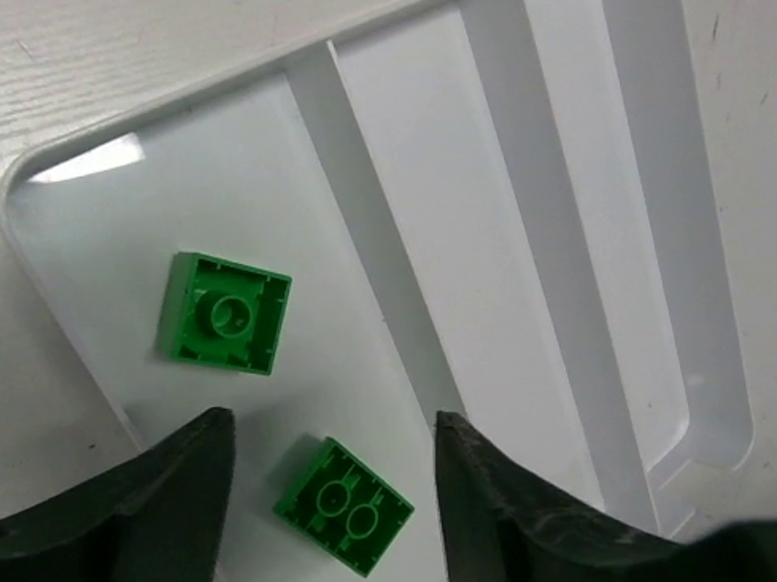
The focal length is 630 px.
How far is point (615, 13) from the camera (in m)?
0.273
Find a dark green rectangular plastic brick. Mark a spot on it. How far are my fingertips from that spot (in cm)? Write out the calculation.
Where the fingertips would meet: at (330, 424), depth ≈ 14.9 cm
Dark green rectangular plastic brick: at (342, 506), depth ≈ 21.8 cm
Forward = object depth − fingertip depth = 21.8 − 14.9 = 6.9 cm
Right of the fingertips ≈ 0.1 cm
Down from the fingertips ≈ 3.6 cm
Straight-line distance = √(forward² + right² + down²) = √(6.9² + 0.1² + 3.6²) = 7.8 cm
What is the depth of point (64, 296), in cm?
18.3
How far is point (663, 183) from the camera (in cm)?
29.8
